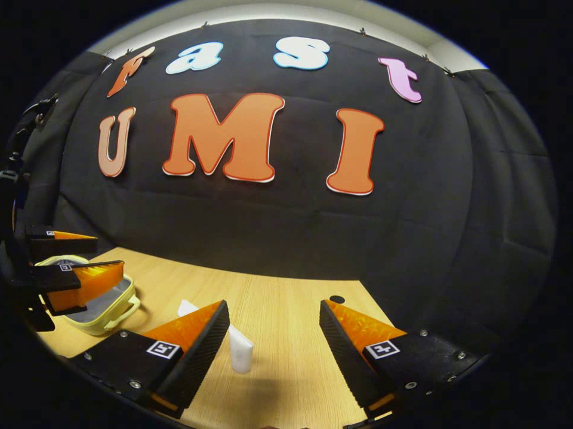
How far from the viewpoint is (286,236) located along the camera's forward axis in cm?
60.0

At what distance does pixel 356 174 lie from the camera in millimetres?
552

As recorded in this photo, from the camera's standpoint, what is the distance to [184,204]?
0.55 m

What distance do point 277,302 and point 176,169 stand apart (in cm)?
55.1

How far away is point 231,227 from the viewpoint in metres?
0.58

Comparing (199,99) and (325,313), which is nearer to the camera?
(325,313)

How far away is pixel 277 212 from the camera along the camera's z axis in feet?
1.88

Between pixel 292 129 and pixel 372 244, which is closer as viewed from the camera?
pixel 292 129

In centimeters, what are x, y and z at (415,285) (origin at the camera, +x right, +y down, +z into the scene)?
(61.8, 36.8, 69.7)

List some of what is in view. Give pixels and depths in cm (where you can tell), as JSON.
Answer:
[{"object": "small yellow-rimmed suitcase", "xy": [119, 304]}, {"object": "wooden table", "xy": [282, 310], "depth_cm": 47.0}, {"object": "white tube", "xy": [239, 353]}]

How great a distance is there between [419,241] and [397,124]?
50.9cm

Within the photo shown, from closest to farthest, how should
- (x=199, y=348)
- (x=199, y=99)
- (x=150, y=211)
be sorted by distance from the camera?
(x=199, y=348)
(x=199, y=99)
(x=150, y=211)

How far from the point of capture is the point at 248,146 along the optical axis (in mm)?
505

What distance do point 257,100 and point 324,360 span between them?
772 mm

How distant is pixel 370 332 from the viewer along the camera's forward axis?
0.09 meters

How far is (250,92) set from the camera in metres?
0.46

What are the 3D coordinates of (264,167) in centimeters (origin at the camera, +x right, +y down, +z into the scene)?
(-6.2, -15.1, 52.5)

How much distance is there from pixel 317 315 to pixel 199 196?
525mm
